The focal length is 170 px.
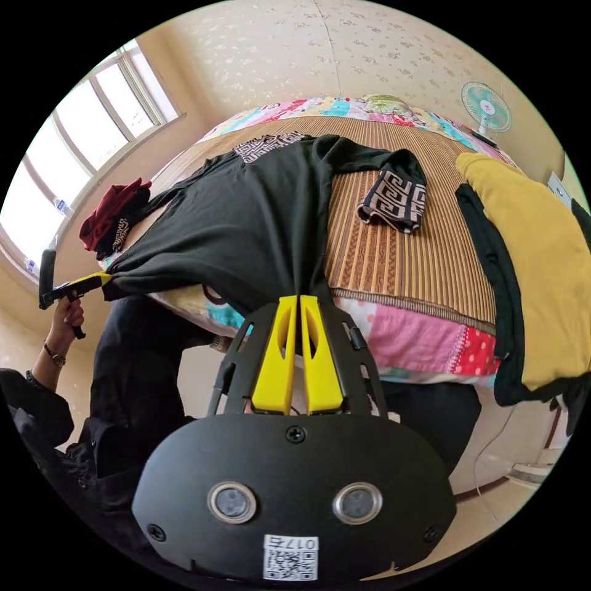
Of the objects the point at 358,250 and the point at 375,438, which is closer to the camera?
the point at 375,438

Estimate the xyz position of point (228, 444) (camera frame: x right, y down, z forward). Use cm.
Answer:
(-2.1, 4.4, 4.0)

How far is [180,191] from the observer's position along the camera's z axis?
46.2 cm

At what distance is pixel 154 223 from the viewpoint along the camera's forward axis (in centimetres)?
43.1

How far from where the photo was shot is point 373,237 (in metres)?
0.243

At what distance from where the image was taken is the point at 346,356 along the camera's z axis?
0.250 feet

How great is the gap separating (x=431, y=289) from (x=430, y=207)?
194 millimetres

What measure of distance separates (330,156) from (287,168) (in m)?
0.109

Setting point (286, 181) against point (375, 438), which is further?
point (286, 181)

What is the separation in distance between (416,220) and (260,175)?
1.161 feet

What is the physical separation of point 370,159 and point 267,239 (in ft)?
1.129

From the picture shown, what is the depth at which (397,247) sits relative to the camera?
0.226 m

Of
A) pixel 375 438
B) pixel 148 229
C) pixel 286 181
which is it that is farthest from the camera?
pixel 148 229

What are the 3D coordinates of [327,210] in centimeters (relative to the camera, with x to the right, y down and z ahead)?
(5.6, -16.1, 27.9)

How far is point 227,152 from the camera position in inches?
21.58

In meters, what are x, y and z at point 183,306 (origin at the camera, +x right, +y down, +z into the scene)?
(-0.217, 0.012, 0.294)

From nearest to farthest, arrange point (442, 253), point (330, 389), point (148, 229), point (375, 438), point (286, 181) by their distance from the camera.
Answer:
point (375, 438) < point (330, 389) < point (442, 253) < point (286, 181) < point (148, 229)

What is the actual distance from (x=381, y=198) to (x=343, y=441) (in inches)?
12.38

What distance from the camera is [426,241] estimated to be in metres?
0.221

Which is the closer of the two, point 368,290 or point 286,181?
point 368,290

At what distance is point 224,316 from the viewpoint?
0.266 metres

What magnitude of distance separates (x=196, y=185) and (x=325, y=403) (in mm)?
673

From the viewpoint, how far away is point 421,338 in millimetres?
189
